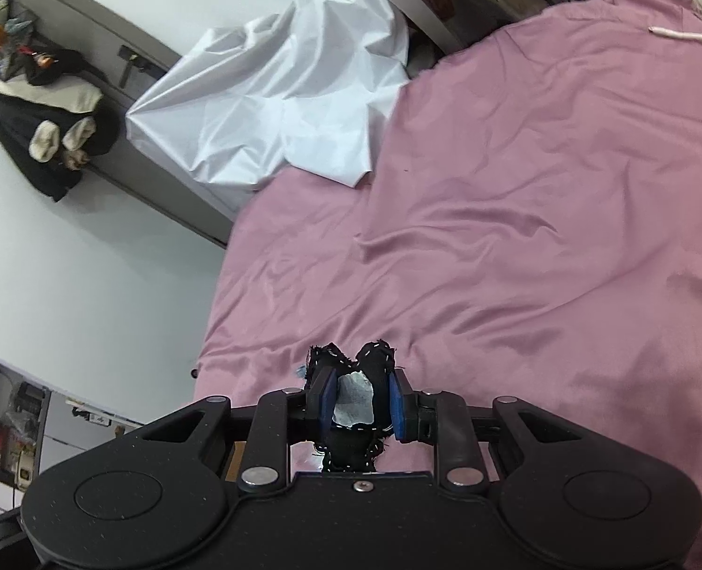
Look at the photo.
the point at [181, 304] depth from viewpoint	1410 millimetres
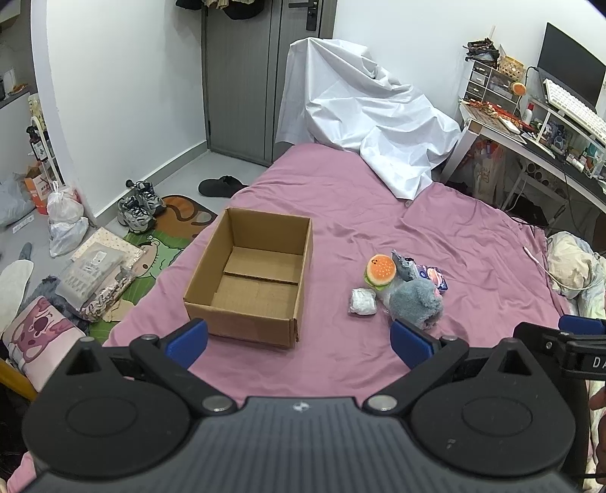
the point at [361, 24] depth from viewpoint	874 millimetres
